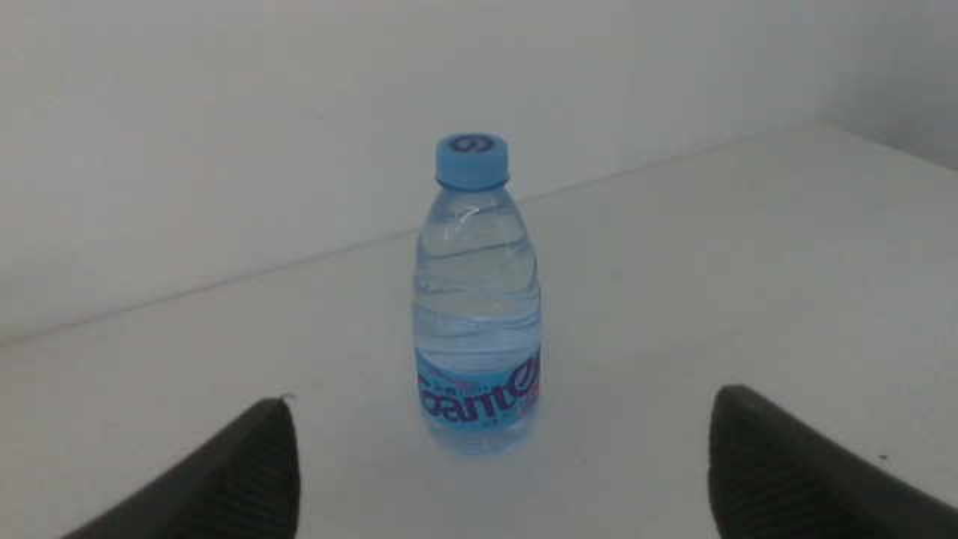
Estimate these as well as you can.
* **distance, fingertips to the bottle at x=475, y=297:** 18.4 centimetres
